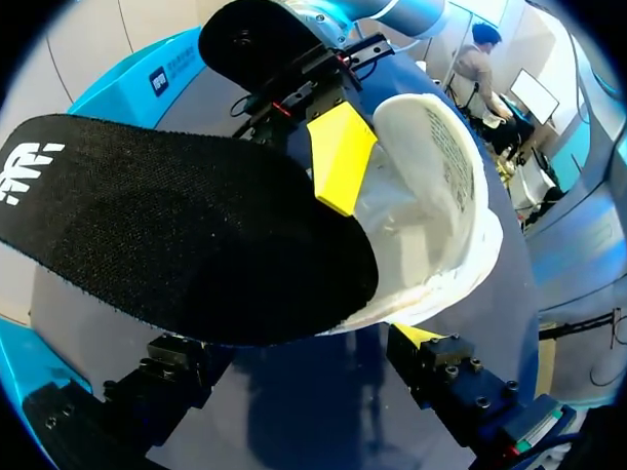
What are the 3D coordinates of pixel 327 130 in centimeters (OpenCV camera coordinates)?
(0.5, -4.0, 7.6)

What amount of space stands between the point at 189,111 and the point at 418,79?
55.4cm

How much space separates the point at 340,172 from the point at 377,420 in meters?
0.21

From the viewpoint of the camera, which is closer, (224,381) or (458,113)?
(224,381)

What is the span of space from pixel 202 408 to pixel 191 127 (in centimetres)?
38.5

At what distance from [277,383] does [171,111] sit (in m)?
0.48

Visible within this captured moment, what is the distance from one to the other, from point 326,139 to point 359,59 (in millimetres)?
79

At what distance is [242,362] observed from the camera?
6.23 inches

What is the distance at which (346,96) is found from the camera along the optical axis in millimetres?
76

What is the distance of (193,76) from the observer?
37.6 centimetres

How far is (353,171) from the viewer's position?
0.251ft

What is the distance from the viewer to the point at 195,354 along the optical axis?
0.200 ft

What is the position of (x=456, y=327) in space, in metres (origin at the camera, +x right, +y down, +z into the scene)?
(0.150, 0.095, 0.176)

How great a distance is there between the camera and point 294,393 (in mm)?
149

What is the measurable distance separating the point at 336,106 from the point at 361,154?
2.3cm

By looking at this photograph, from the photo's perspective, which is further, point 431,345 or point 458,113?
point 458,113

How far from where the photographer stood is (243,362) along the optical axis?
0.519ft

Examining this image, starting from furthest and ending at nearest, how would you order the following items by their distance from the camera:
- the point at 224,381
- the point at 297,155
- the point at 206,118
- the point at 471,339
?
the point at 206,118
the point at 297,155
the point at 471,339
the point at 224,381

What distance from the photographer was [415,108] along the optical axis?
66mm

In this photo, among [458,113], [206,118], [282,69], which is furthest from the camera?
[458,113]

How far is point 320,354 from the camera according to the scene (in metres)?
0.17

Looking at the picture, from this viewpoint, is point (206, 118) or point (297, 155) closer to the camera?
point (297, 155)

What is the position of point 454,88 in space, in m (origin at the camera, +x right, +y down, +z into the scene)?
(1.241, -1.312, 1.289)
